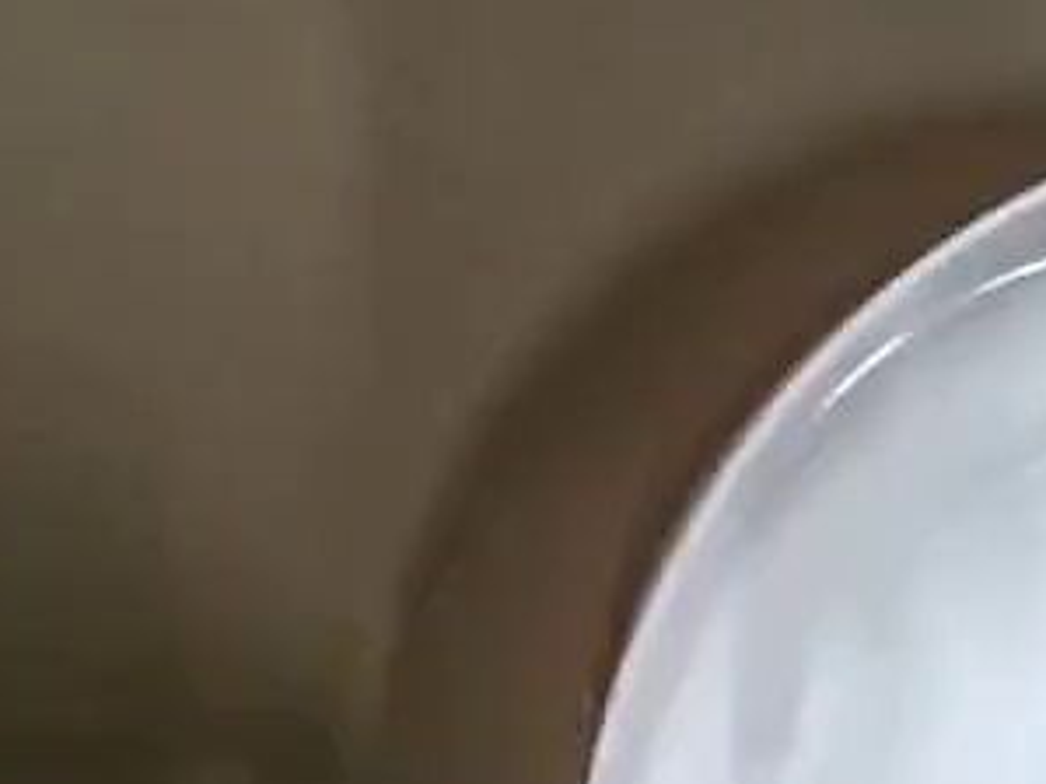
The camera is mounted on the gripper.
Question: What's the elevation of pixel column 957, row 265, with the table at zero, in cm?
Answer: It's 1.6 cm up.

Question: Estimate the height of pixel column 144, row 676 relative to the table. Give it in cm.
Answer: Its height is 0.0 cm.

